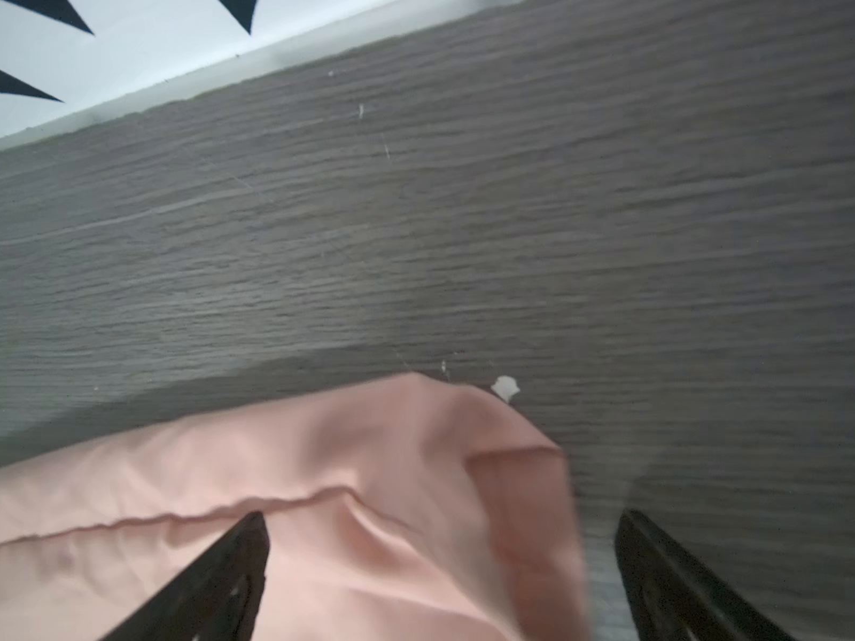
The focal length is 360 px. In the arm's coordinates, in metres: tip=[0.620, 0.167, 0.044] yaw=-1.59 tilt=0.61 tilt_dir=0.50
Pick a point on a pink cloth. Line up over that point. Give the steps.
Pink cloth: at (82, 541)
Where the gripper would land: (465, 499)
Offset right in the image ≈ -0.154 m
Offset up in the image ≈ -0.029 m
Image right, in the arm's axes = (cos(yaw), sin(yaw)) = (cos(-1.59), sin(-1.59)) = (-0.019, -1.000)
Image up, in the arm's axes = (-sin(yaw), cos(yaw)) = (1.000, -0.019)
Move = offset right · image right + offset up · image up = -0.154 · (-0.019, -1.000) + (-0.029) · (1.000, -0.019) = (-0.026, 0.155) m
New position = tip + move = (0.620, 0.167) + (-0.026, 0.155) = (0.594, 0.322) m
Distance to move = √((-0.026)² + 0.155²) = 0.157 m
Lined up to begin with (within 0.02 m)? 0.157 ≥ 0.02, so no
